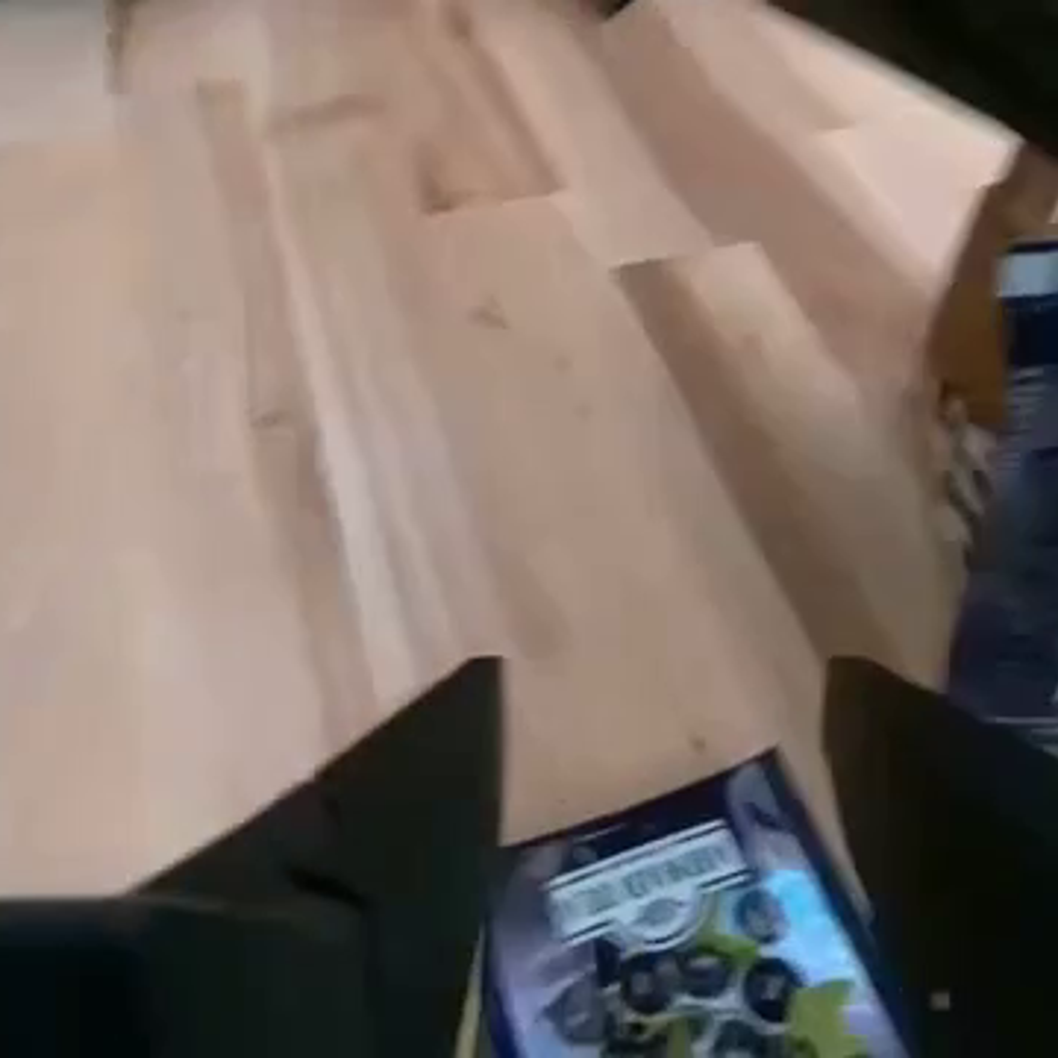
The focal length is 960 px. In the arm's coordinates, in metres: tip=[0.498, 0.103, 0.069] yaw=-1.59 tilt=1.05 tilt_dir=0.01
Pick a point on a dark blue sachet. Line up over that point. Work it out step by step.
Dark blue sachet: pixel (680, 947)
Spot straight below the gripper: (674, 889)
Offset right in the image ≈ 0.000 m
Offset up in the image ≈ -0.009 m
Image right, in the arm's axes = (cos(yaw), sin(yaw)) = (cos(-1.59), sin(-1.59)) = (-0.019, -1.000)
Image up, in the arm's axes = (-sin(yaw), cos(yaw)) = (1.000, -0.019)
Move = offset right * image right + offset up * image up = 0.000 * (-0.019, -1.000) + (-0.009) * (1.000, -0.019) = (-0.009, 0.000) m
Target = tip + move = (0.498, 0.103) + (-0.009, 0.000) = (0.489, 0.103) m
Length of the move = sqrt((-0.009)^2 + 0.000^2) = 0.009 m
Already lined up (within 0.02 m)? 0.009 < 0.02, so yes
